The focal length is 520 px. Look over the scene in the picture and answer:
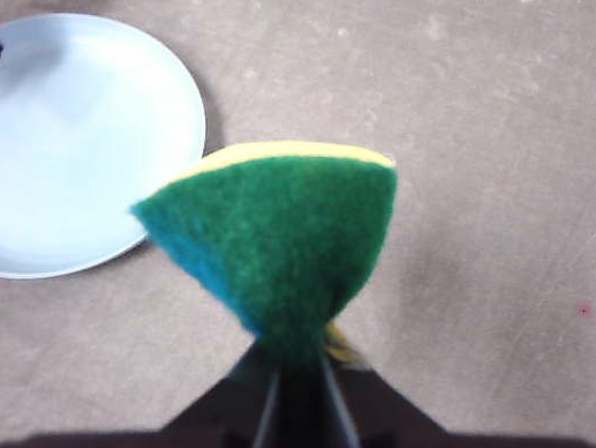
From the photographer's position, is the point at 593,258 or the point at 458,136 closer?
the point at 593,258

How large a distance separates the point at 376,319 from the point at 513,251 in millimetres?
107

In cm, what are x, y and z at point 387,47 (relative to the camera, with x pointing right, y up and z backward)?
(7.3, 14.2, -42.4)

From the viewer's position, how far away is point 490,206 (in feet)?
1.205

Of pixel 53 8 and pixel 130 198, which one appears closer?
pixel 130 198

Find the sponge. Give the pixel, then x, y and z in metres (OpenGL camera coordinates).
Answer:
(280, 228), at (-0.003, -0.001, -0.104)

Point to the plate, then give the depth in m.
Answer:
(50, 142), 0.375 m

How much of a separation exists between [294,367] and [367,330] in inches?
9.12

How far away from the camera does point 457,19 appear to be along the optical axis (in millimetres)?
437

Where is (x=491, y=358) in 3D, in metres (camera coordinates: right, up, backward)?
(0.121, -0.084, -0.325)

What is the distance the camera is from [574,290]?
34.3 cm

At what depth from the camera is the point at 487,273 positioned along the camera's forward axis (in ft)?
1.138

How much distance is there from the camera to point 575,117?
1.305ft

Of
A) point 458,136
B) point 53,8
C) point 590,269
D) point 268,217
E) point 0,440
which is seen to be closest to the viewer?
point 268,217

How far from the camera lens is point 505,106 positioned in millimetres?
401

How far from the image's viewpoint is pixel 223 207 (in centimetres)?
10.5

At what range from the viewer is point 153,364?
0.321 meters

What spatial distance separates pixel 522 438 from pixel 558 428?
0.298 meters

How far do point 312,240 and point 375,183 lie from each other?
0.021 metres
